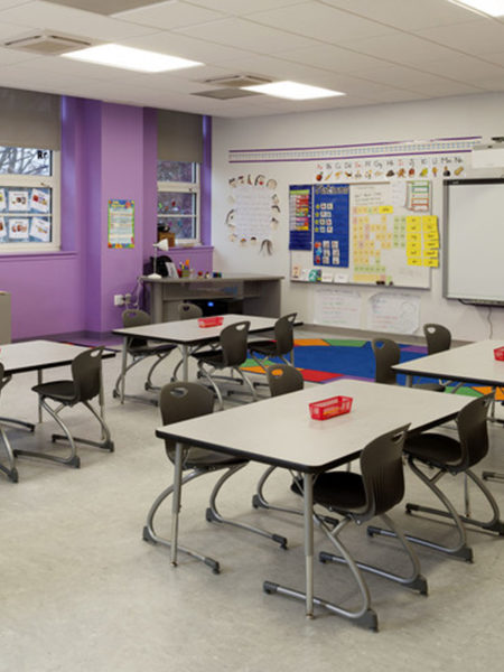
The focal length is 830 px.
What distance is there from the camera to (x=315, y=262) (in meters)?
10.6

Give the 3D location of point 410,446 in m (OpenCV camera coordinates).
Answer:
(0.79, 0.55, 4.12)

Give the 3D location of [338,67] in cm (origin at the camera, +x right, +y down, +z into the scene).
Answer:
(77, -237, 734)

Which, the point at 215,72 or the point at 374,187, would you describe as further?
the point at 374,187

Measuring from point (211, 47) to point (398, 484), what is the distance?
4.34 m

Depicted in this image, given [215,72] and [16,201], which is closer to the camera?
[215,72]

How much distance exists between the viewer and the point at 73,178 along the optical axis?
986cm

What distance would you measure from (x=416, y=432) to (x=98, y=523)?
1.66 meters

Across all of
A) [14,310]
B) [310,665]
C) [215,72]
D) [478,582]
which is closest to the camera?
[310,665]

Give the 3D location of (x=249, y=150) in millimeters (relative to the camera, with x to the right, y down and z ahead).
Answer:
(-38, -2488, 11156)

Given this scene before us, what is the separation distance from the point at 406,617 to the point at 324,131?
800cm

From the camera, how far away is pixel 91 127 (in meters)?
9.80

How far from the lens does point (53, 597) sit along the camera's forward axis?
3346 mm

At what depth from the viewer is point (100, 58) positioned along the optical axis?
701 centimetres

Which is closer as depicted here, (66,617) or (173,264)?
(66,617)

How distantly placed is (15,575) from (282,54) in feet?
15.6

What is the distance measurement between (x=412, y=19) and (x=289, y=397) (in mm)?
2911

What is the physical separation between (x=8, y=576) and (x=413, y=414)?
1.94 m

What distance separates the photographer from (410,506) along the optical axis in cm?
434

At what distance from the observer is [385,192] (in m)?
9.86

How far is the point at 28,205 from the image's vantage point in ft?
31.9

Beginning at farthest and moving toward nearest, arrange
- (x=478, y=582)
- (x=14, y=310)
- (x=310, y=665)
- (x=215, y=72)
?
(x=14, y=310) → (x=215, y=72) → (x=478, y=582) → (x=310, y=665)

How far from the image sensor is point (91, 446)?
18.2 feet
